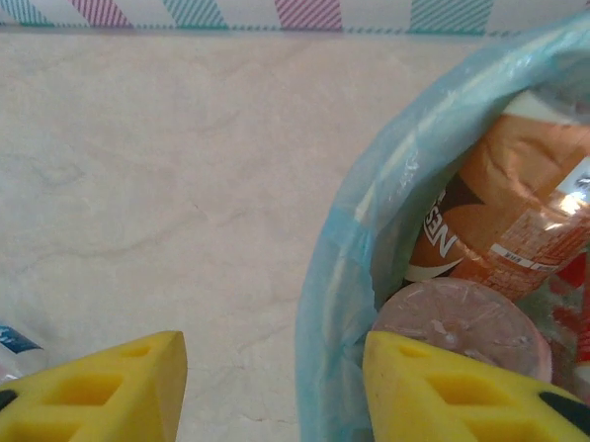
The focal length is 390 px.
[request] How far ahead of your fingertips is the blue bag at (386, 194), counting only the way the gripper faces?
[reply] Around 57 mm to go.
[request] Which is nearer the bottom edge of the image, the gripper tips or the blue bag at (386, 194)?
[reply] The gripper tips are closer to the bottom edge than the blue bag at (386, 194).
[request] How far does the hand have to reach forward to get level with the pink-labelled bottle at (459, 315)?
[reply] Something like 43 mm.
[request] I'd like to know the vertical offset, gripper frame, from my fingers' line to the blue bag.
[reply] Go 16 mm up.
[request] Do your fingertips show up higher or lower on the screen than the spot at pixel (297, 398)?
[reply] In the image, the fingertips appear higher than the spot at pixel (297, 398).
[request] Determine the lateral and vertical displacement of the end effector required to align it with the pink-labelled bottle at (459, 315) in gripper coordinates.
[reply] It's 69 mm right and 27 mm down in the gripper's frame.
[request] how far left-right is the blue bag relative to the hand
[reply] About 40 mm right.
